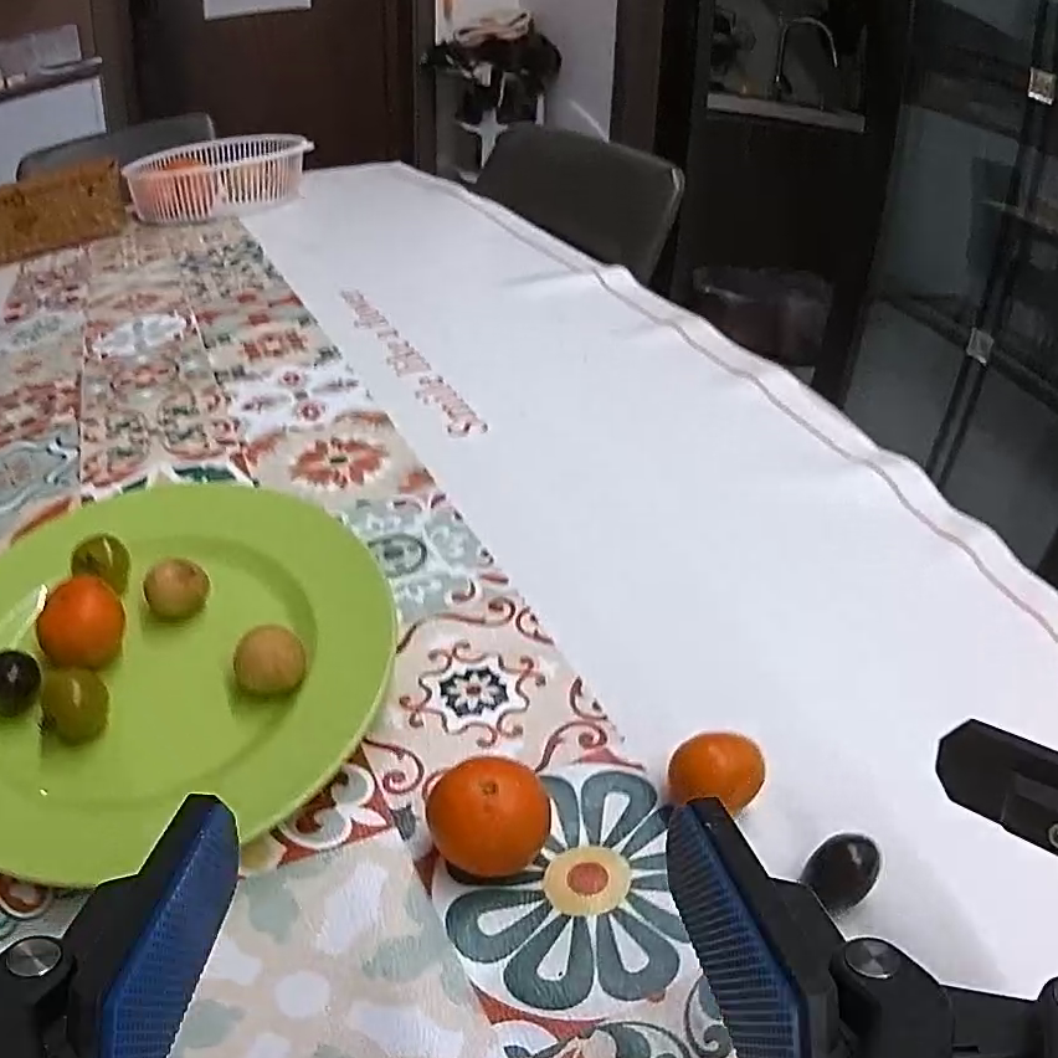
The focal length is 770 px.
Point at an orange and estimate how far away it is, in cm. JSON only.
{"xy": [489, 817], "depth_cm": 22.5}
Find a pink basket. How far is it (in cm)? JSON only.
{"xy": [216, 171], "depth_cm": 82.6}
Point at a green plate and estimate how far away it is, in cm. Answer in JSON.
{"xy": [214, 761], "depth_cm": 26.8}
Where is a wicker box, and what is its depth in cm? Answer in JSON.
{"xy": [30, 217], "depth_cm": 78.7}
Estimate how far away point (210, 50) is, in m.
1.745
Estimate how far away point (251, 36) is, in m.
1.763
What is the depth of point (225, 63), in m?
1.794
